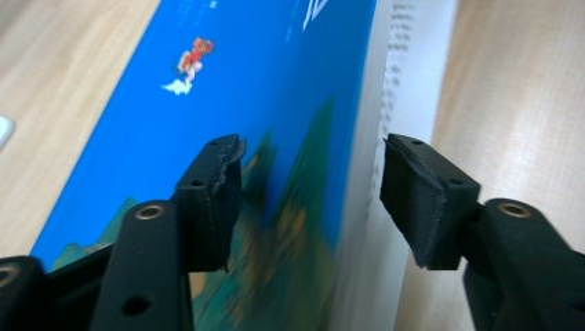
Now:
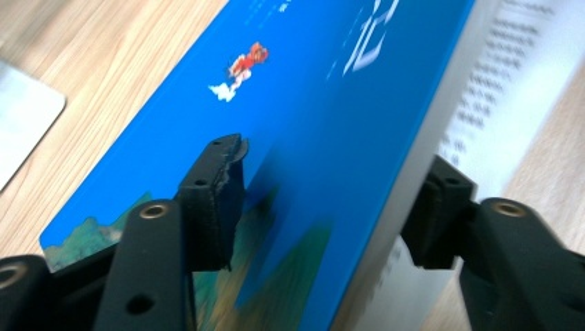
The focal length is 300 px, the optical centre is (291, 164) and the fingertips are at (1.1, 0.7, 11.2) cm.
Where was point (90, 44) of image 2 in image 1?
[37, 65]
